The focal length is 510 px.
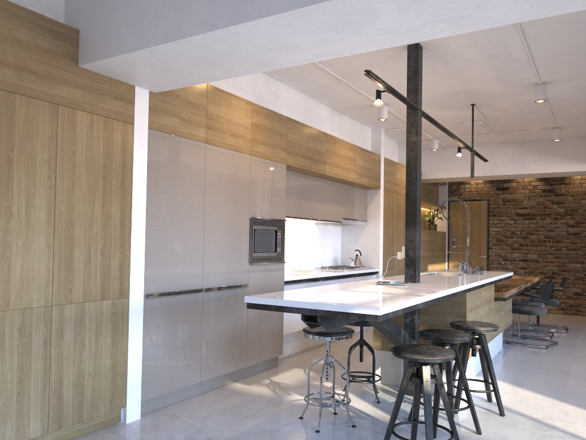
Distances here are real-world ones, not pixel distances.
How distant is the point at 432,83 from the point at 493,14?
3.02 metres

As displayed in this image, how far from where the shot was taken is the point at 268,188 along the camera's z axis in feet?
15.7

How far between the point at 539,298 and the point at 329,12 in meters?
5.12

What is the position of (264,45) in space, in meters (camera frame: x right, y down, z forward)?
(-0.15, -0.96, 2.67)

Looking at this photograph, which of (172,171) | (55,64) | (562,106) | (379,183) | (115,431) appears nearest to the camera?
(55,64)

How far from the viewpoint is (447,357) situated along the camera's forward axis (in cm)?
273

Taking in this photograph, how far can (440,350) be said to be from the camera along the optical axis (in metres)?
2.83

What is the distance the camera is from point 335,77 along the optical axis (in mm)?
5043

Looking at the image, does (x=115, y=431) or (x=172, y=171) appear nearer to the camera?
(x=115, y=431)

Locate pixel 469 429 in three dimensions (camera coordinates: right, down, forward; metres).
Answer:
(1.17, 1.34, 3.37)

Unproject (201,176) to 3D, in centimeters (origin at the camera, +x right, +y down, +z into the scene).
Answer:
(-72, -40, 398)

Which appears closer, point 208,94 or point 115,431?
point 115,431

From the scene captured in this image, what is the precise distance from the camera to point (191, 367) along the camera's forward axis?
389 centimetres

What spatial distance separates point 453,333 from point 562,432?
3.13 feet

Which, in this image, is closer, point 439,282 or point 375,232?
point 439,282

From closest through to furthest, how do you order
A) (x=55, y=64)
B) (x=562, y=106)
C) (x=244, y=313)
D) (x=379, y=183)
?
(x=55, y=64), (x=244, y=313), (x=562, y=106), (x=379, y=183)

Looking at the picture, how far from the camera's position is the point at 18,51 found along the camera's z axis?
2.73 m

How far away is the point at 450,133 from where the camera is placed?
499 cm

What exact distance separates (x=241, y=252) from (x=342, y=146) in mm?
2349

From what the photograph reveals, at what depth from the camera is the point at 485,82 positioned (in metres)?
5.14

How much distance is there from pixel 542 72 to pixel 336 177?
7.83ft

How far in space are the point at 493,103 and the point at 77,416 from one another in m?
5.26

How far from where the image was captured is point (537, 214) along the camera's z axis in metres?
9.47
